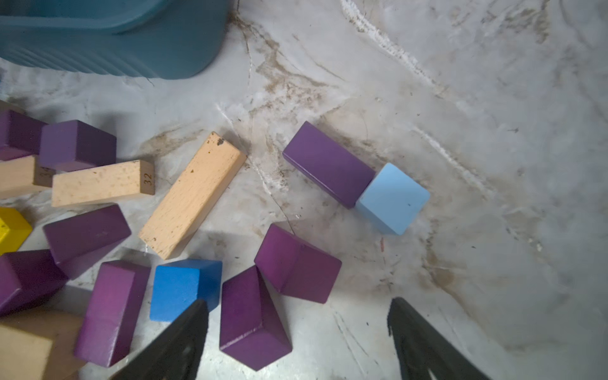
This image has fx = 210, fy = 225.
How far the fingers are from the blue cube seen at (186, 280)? 0.078 meters
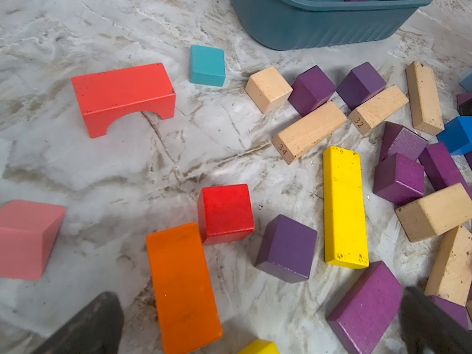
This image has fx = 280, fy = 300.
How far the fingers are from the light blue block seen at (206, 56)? 0.188 meters
